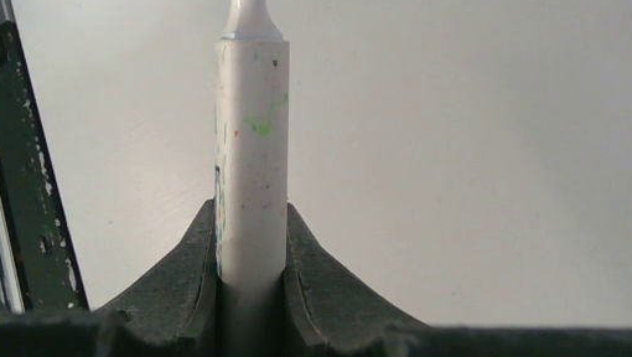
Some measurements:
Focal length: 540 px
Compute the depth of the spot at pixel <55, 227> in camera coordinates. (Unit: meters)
roughly 0.393 m

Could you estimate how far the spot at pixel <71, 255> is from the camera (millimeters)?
roughly 386 mm

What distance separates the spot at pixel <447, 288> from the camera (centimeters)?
roughly 31.9 cm

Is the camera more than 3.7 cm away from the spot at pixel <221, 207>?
yes

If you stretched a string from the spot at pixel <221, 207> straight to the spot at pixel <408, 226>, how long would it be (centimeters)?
roughly 25.4 cm

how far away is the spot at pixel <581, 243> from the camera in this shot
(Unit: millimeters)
roughly 308 mm

